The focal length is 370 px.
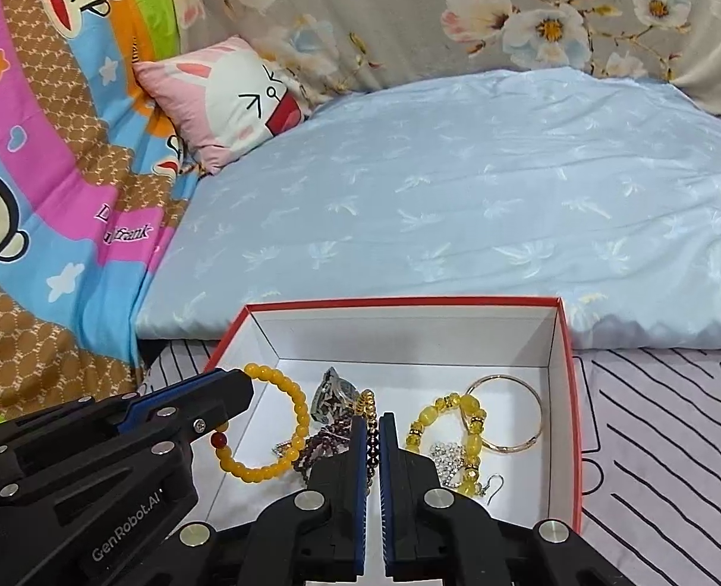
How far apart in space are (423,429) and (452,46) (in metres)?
0.906

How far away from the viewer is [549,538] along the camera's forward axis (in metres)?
0.055

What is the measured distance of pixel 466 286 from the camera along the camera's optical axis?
10.71 inches

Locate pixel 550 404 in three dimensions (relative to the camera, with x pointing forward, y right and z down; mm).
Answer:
(213, 126, 71)

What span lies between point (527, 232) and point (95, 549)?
34.3cm

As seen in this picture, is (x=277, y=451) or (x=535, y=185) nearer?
(x=277, y=451)

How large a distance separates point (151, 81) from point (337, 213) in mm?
643

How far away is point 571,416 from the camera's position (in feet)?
0.479

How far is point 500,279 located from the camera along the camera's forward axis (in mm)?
267

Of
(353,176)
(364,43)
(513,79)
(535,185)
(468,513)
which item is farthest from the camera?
(364,43)

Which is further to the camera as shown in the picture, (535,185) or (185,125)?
(185,125)

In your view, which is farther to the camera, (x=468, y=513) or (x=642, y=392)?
(x=642, y=392)

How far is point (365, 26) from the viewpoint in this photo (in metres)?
0.751

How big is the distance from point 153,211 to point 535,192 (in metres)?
0.536

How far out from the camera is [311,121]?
84.8 cm

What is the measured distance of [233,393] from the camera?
0.143 metres

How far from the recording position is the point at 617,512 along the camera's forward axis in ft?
0.466

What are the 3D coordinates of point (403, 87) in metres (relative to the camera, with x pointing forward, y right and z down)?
(0.842, 0.105, -0.535)

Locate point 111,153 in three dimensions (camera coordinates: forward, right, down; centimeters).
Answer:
(54.7, -46.9, -28.1)

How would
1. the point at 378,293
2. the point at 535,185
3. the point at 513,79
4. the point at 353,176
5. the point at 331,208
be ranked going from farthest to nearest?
the point at 513,79 > the point at 353,176 > the point at 331,208 > the point at 535,185 > the point at 378,293

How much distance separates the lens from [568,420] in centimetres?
15.1

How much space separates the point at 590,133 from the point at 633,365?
1.436 ft

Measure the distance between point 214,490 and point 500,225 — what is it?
327 millimetres
